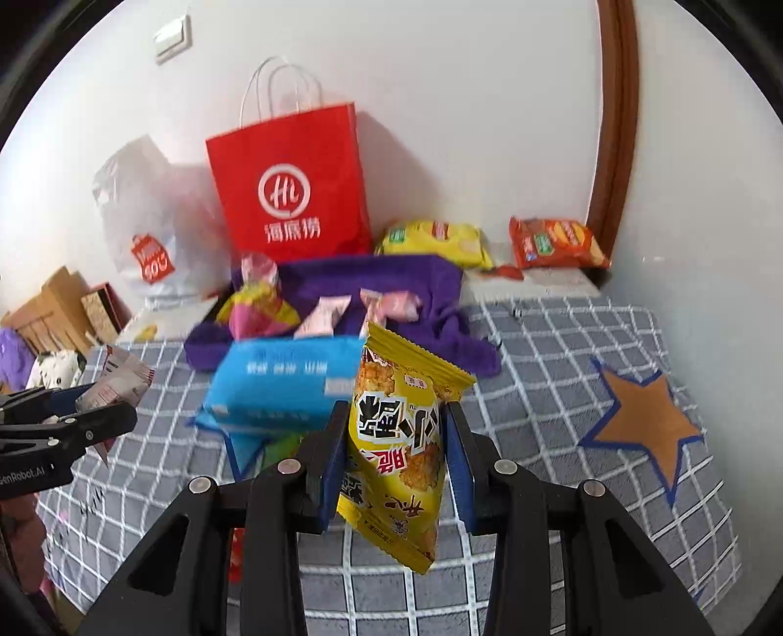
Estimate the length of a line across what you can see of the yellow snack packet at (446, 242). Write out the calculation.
Physical size ≈ 16.5 cm
Edge pixels: (386, 232), (485, 249)
Apparent size = √((485 - 386)² + (249 - 232)²) = 100 px
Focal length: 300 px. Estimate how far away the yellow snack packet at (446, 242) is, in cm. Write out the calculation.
Distance = focal length · physical size / apparent size = 300 · 16.5 / 100 = 49.5 cm
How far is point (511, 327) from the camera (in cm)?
35.0
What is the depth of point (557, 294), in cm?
41.1
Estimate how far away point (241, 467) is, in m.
0.232
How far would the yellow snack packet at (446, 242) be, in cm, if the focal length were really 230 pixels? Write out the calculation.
Distance = focal length · physical size / apparent size = 230 · 16.5 / 100 = 38.0 cm
